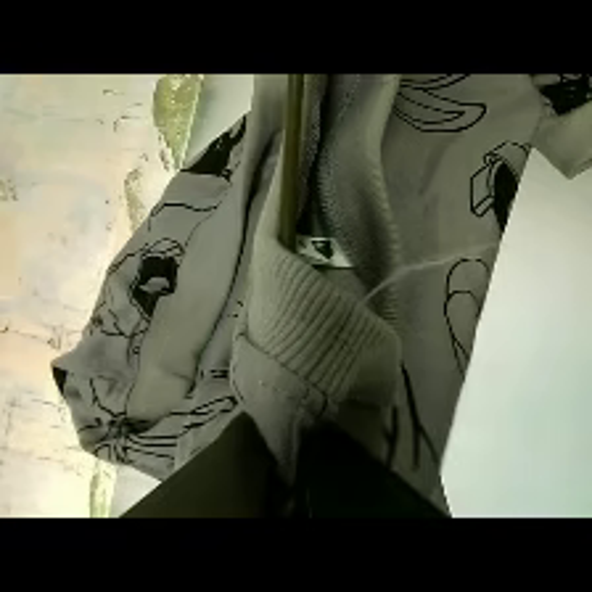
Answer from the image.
The distance from the camera to point [506, 270] comes out to 16.9 inches.
The photo places point [543, 321] at a depth of 16.3 inches.
Point [577, 315] sits 16.1 inches from the camera.
Point [495, 395] has a depth from the camera of 16.2 inches.
Taking depth into account, point [506, 270] and point [543, 321] are 1.6 inches apart.
Point [532, 329] and point [503, 461] sit about 3.5 inches from each other.
Judging by eye, point [503, 461] is 15.7 inches from the camera.
Point [532, 329] sits 16.3 inches from the camera.
